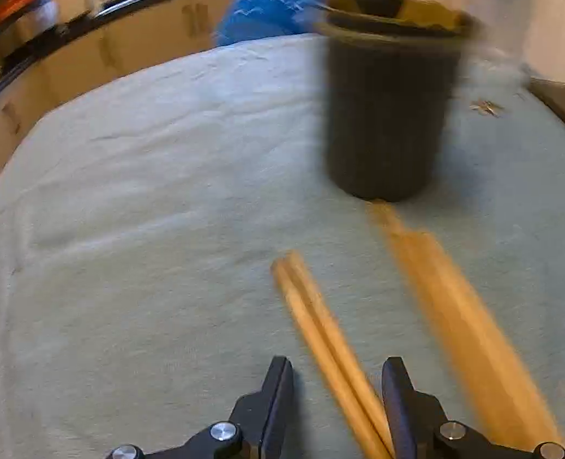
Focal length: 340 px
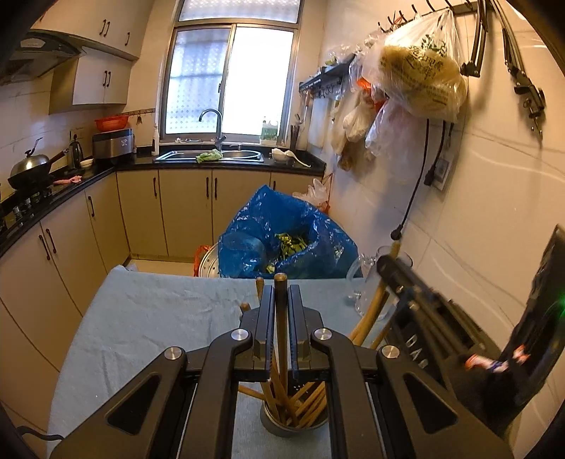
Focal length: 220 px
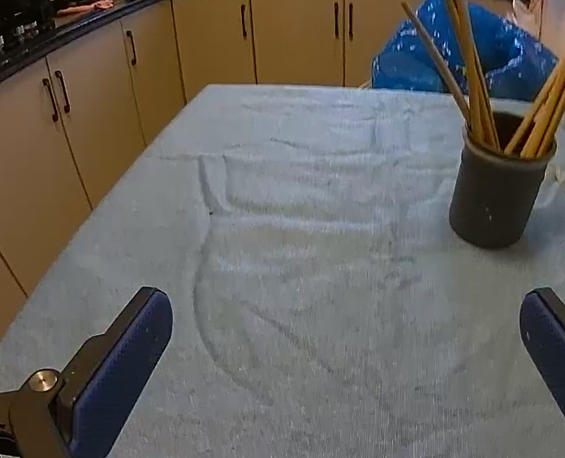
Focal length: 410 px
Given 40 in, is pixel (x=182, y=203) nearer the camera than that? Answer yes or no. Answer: yes
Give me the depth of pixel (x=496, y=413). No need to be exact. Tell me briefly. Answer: Roughly 9 in.
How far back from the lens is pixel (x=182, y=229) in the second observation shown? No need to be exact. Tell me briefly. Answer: Approximately 56 in.
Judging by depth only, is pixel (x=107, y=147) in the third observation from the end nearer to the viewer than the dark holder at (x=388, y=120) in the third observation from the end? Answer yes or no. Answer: no
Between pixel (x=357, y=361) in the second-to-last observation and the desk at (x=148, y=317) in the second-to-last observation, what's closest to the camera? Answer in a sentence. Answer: Pixel (x=357, y=361) in the second-to-last observation is nearer.
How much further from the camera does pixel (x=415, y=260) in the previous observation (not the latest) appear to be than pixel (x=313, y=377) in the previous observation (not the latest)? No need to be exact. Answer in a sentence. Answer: Pixel (x=415, y=260) in the previous observation (not the latest) is farther by 19 in.
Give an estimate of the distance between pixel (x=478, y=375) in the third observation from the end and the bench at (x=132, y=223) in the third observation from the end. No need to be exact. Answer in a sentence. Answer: It's about 8 in.
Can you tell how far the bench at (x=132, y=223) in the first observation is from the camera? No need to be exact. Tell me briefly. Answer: About 8 in.
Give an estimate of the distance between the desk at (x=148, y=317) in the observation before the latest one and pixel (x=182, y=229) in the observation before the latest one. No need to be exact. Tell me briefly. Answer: Around 46 in, point to point.
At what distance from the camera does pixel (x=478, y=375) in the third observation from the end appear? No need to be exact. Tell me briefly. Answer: Somewhere near 4 in.
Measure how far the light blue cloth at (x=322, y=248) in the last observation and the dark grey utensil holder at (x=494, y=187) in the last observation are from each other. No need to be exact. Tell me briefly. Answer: roughly 6 in
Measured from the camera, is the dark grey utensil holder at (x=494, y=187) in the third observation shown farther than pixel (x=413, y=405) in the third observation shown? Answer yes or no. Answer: yes
